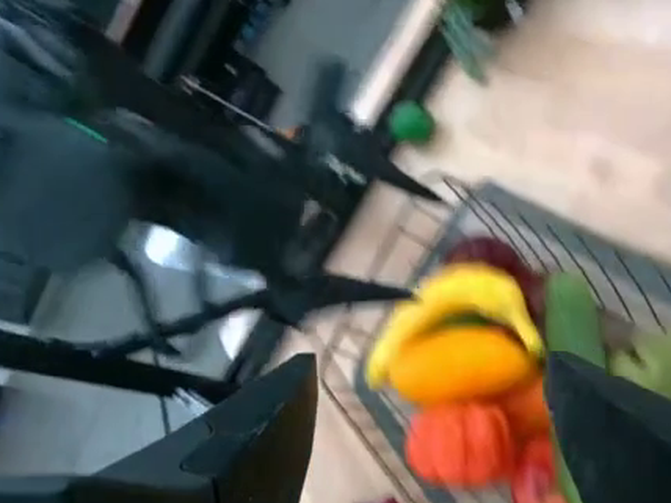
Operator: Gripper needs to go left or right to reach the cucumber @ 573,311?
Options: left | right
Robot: right
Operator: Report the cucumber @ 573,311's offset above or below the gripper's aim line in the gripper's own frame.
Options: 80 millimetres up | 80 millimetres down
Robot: 80 millimetres down
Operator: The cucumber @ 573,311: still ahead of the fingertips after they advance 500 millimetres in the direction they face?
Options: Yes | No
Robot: No
